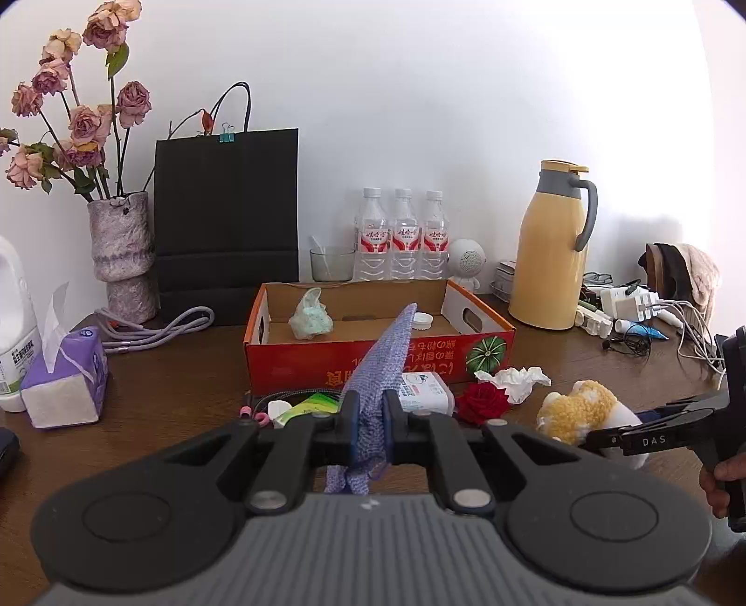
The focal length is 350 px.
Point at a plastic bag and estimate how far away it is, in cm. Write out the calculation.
Location: (309, 320)
Edge pixels: (288, 321), (325, 308)
Size in the image = √((325 − 288)² + (321 − 308)²) = 39 px
Physical size ≈ 5.9 cm
Depth = focal length × physical size / size in the image = 350 × 5.9 / 39 = 52.9 cm
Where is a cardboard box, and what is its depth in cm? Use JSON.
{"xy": [361, 310], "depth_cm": 60.0}
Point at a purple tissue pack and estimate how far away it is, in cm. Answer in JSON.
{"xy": [81, 371], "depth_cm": 27.2}
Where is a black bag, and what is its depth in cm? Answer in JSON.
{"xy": [226, 201], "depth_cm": 50.6}
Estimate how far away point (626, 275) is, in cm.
88.8
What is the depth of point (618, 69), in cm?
63.3
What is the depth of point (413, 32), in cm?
54.3
